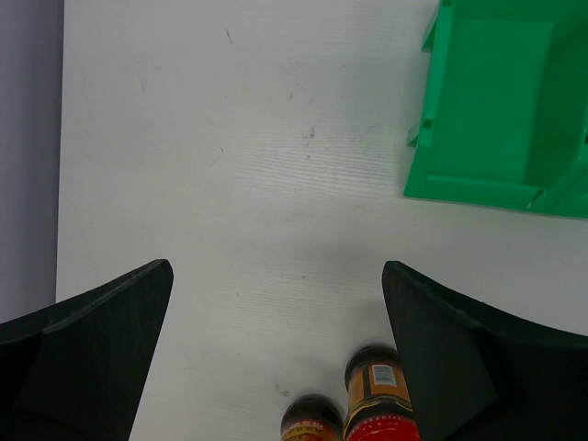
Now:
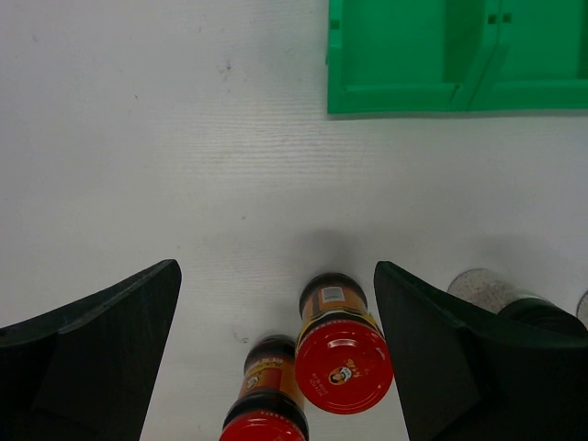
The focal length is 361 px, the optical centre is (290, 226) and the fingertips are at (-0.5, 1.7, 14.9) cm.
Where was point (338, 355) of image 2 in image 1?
out of view
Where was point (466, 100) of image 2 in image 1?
[548, 205]
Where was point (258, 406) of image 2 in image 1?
out of view
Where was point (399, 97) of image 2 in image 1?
[478, 193]
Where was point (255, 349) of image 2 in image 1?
[296, 406]
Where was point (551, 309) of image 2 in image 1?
out of view
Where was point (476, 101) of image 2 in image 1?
[558, 207]
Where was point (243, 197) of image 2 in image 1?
[307, 257]
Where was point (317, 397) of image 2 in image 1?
out of view
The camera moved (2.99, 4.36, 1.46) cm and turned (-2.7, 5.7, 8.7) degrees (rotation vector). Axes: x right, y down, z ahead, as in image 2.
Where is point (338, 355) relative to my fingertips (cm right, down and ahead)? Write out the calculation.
In image 1: out of view, so can't triangulate
Depth ≈ 23.1 cm
Right of the camera = (x − centre x) × depth / focal length = (338 − 290) × 23.1 / 361 = 3.1 cm
Down from the camera = (y − centre y) × depth / focal length = (355 − 226) × 23.1 / 361 = 8.3 cm
Offset = (right, down, depth) − fingertips = (3.1, 8.3, 23.1) − (-0.5, 1.7, 14.9) = (3.6, 6.6, 8.2) cm
Between the fingers? no
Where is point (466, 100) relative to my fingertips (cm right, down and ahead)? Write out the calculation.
In image 1: (548, 205)
Lens distortion: small
With the camera's turn undone = (548, 205) rotated by (2.7, -5.7, -8.7) degrees = (492, 156)
Disparity in y = 156 − 100 = 56 px
Pixels from centre = 156 − 226 = -70 px
Depth = (focal length × move down − pixels from centre × move ahead) / disparity = (361 × 4.36 − (-70) × 1.46) / 56 = (1573.96 − (-102.2)) / 56 = 1676.16 / 56 = 29.9 cm
Right of the camera ≈ 14.8 cm
Down from the camera ≈ -10.5 cm
Offset = (right, down, depth) − fingertips = (14.8, -10.5, 29.9) − (-0.5, 1.7, 14.9) = (15.3, -12.2, 15.0) cm
Between the fingers? no
